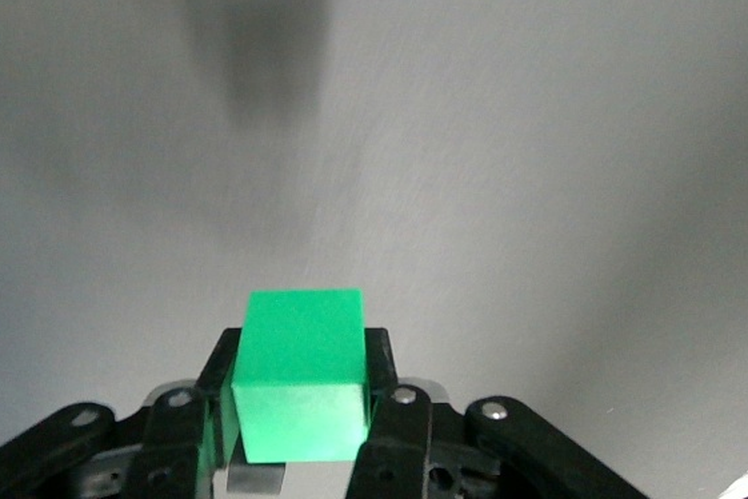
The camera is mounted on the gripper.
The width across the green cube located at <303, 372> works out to 3 cm.
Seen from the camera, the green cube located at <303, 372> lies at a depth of 13 cm.
